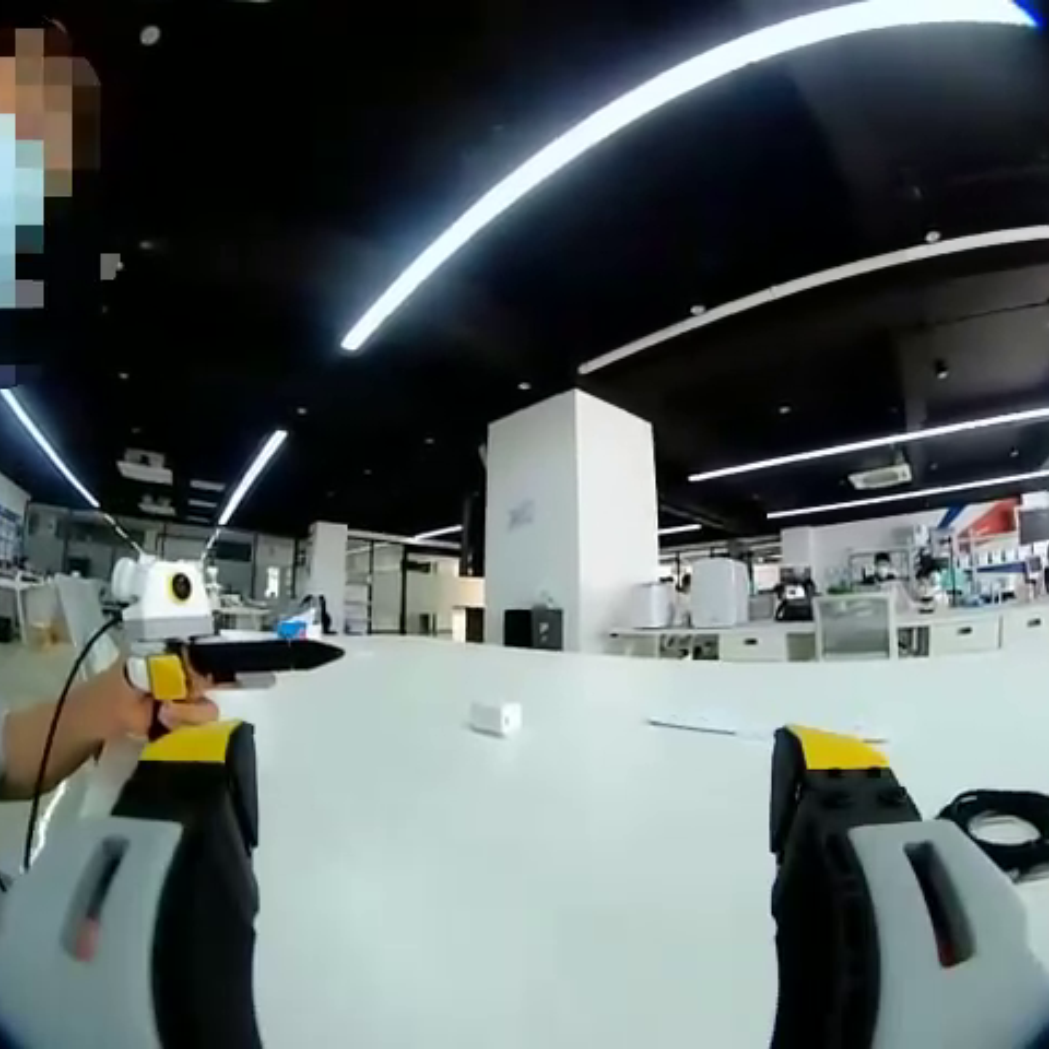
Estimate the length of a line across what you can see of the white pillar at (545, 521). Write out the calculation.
Real span ≈ 146.8 cm
Opposite edges: (486, 521), (656, 521)
Span in pixels = 656 − 486 = 170 px
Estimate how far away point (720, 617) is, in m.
2.46
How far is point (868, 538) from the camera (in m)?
4.95
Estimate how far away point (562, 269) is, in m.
2.41
